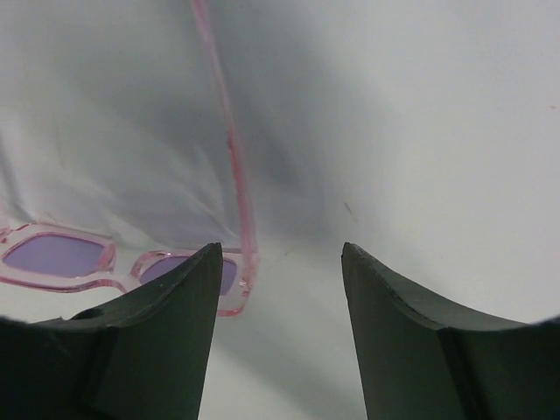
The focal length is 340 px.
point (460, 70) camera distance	13.6 centimeters
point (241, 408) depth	26.5 centimeters
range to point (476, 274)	17.9 centimeters
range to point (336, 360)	22.4 centimeters
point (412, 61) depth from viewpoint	13.7 centimeters
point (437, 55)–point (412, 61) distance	0.9 centimeters
